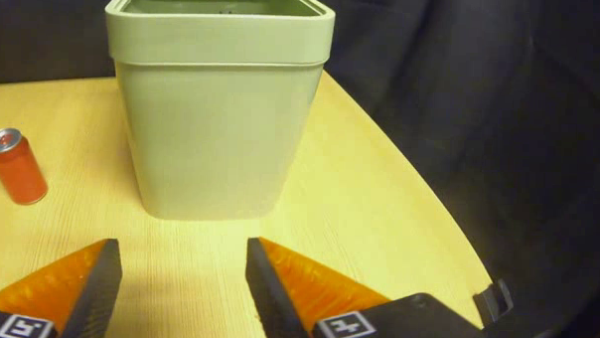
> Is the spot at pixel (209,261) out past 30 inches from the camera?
No.
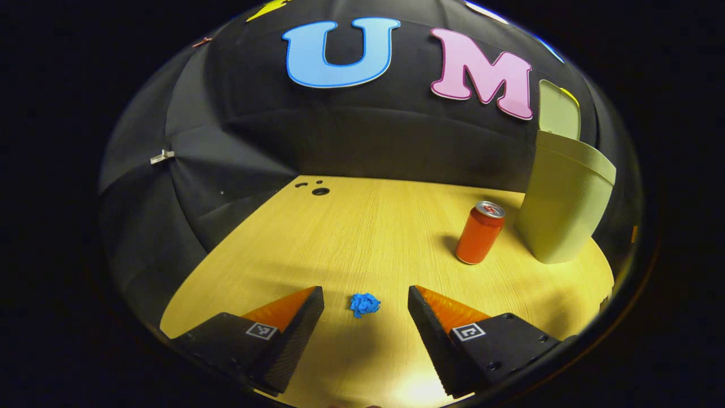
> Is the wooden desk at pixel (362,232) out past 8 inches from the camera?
Yes.
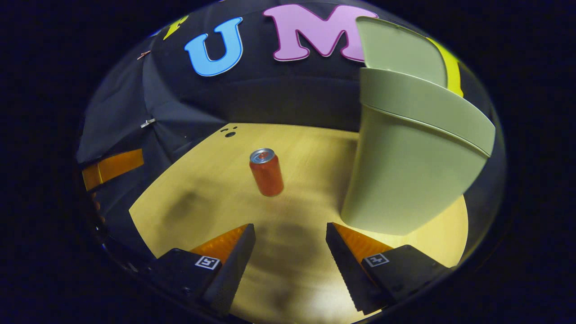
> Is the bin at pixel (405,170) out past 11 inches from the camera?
No.
